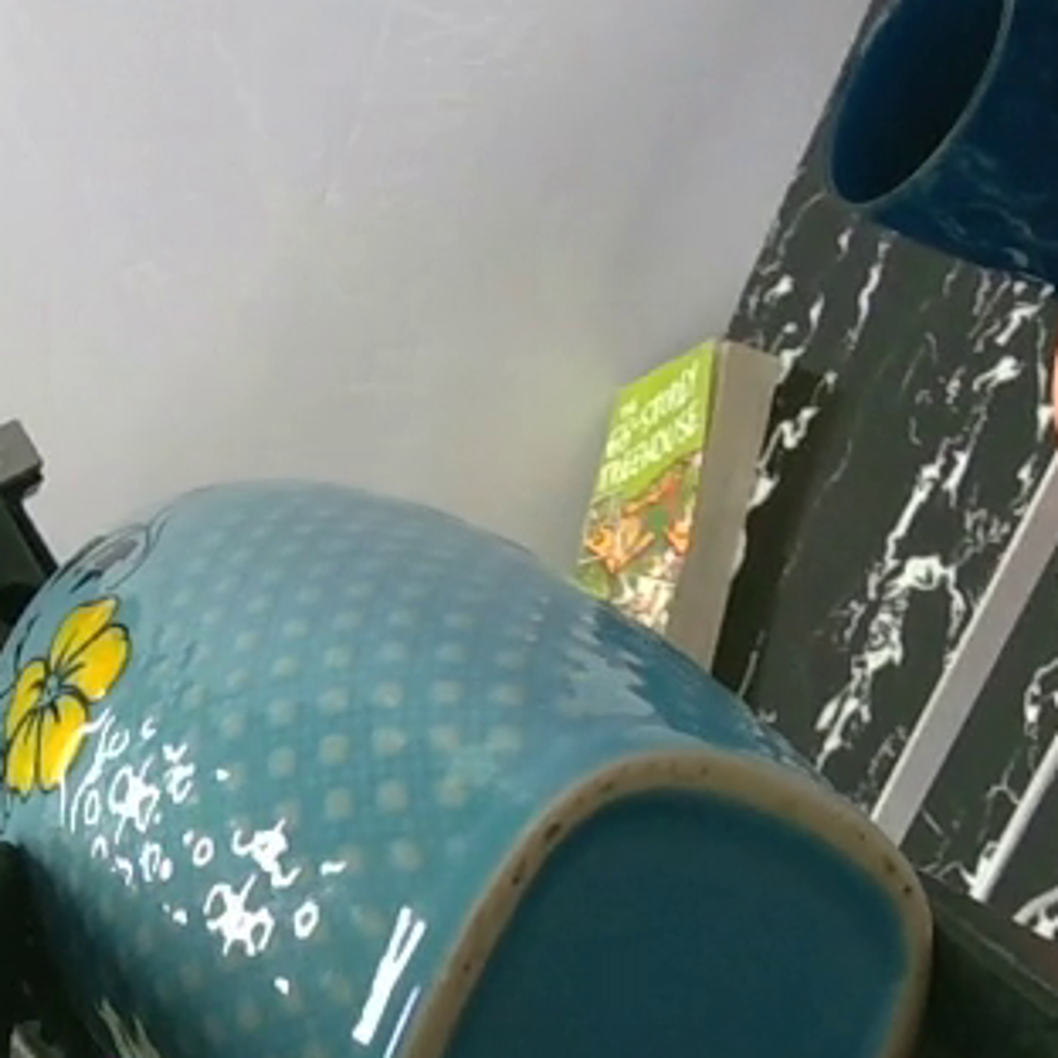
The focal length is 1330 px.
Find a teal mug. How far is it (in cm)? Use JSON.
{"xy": [449, 910], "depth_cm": 9.2}
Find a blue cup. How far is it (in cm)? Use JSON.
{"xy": [1015, 120], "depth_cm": 40.5}
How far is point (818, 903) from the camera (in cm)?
9.8
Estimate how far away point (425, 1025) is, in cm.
9.1
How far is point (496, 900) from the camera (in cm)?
9.1
